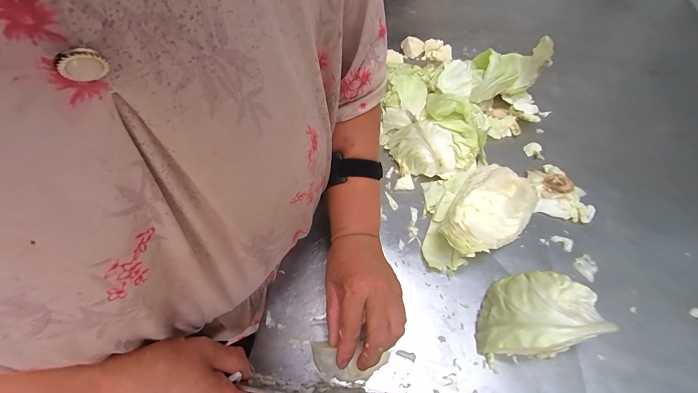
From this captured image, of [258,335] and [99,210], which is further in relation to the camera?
[258,335]

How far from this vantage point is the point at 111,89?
0.379 ft

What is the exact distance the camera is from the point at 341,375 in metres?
0.315

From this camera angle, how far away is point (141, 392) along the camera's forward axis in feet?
0.667

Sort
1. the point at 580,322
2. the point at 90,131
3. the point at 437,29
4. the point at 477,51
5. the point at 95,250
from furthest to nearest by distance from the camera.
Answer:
the point at 437,29 → the point at 477,51 → the point at 580,322 → the point at 95,250 → the point at 90,131

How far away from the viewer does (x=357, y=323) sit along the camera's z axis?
11.18 inches

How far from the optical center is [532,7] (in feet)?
2.616

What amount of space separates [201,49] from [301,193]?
122 millimetres

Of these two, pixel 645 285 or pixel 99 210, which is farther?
pixel 645 285

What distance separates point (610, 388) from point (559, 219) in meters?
0.211

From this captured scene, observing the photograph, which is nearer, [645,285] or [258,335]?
[258,335]

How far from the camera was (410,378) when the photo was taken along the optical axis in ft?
1.073

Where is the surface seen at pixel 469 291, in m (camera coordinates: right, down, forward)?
(0.153, 0.121, 0.379)

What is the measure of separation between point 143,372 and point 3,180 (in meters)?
0.164

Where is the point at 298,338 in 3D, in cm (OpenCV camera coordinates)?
(-5.9, 16.4, 34.4)

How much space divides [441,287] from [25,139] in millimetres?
385

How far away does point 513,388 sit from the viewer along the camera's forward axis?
32.5cm

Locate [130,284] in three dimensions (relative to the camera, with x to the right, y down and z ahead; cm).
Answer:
(-11.9, 4.8, 16.2)

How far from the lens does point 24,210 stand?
11.6 cm

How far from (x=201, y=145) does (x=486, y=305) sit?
0.356 metres

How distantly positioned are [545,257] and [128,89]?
48.2cm

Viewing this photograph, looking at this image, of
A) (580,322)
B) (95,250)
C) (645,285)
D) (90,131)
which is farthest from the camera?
(645,285)

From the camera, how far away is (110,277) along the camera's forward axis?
15.0cm
